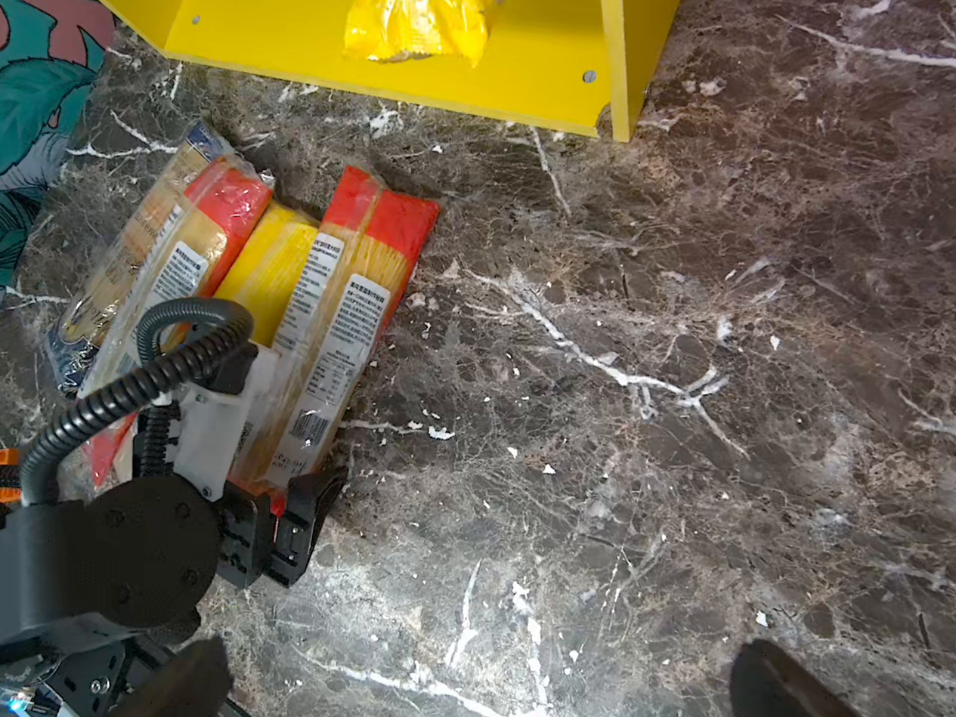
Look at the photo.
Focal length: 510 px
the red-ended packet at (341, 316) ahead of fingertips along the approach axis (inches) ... 12
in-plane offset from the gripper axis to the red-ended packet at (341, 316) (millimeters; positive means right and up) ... (-107, -52)
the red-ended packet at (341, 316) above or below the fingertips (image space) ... above
